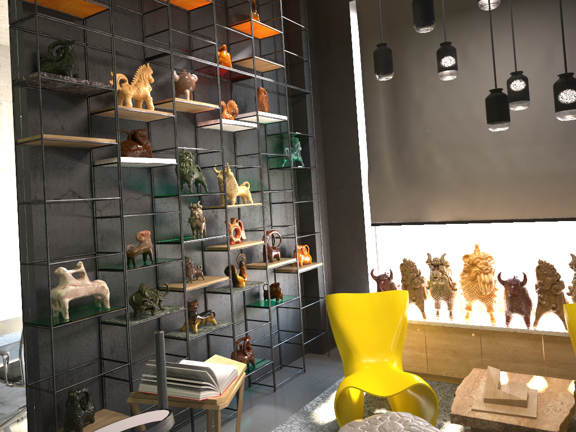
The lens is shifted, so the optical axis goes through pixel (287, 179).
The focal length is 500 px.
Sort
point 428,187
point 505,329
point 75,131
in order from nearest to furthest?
point 75,131 → point 505,329 → point 428,187

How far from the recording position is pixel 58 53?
118 inches

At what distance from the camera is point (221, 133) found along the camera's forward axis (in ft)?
12.8

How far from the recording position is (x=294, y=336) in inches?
180

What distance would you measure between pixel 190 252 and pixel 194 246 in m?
0.06

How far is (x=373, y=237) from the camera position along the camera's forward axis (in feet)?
17.7

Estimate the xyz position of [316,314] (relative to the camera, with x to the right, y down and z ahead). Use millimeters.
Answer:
(303, 1406, 5211)

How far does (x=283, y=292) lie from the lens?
497cm

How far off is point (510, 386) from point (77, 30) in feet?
12.0

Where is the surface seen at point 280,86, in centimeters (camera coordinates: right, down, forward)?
(-7, -97, 521)

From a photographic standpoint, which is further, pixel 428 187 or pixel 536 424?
pixel 428 187

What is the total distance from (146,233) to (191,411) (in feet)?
4.16

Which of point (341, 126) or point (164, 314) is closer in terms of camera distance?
point (164, 314)

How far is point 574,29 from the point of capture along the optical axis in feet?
13.8

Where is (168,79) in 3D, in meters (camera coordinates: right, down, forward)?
(-0.92, -0.78, 3.85)

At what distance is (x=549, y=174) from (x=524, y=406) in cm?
211

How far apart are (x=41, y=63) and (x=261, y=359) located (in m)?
2.91

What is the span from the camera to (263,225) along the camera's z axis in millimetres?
4312

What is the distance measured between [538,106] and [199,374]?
3556mm

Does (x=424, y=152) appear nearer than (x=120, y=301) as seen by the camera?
No

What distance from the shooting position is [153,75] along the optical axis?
3.72 meters

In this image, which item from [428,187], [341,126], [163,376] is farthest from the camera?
[341,126]

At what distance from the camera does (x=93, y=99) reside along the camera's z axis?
3264 millimetres
